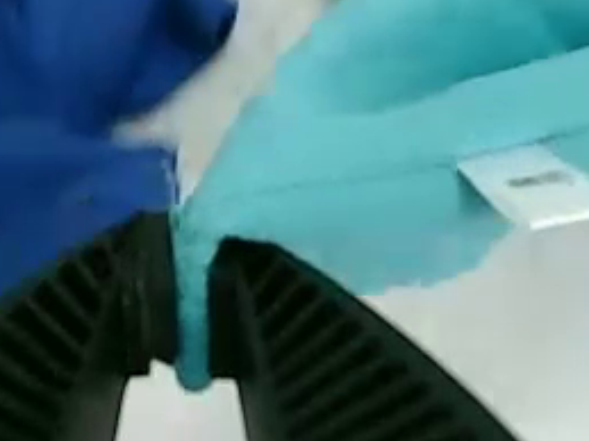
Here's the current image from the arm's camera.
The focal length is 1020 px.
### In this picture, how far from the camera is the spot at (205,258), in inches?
5.4 in.

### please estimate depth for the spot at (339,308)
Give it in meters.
0.115 m.

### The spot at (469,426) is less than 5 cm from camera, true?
Nope.

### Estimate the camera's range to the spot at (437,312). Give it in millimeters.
300 mm.

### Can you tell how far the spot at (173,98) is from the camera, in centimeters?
32.9 cm.

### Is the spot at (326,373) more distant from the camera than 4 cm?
Yep.

